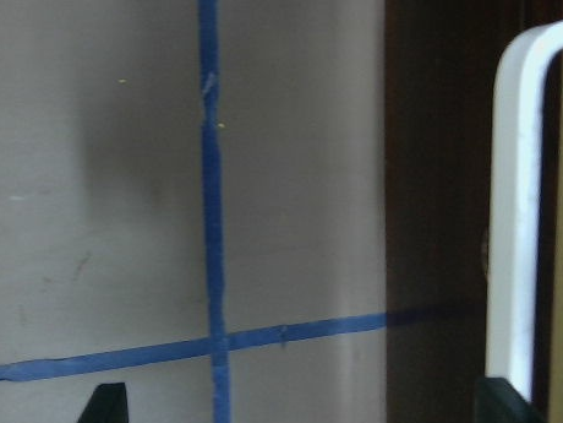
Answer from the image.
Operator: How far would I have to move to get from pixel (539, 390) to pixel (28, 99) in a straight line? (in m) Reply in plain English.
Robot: I'd say 0.255 m.
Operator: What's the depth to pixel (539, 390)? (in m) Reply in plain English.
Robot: Depth: 0.210 m.
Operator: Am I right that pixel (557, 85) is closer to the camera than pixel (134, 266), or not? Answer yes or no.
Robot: Yes.
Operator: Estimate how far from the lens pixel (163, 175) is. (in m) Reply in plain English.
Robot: Around 0.297 m.
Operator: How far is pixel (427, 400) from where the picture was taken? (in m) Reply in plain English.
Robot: Somewhere near 0.317 m.
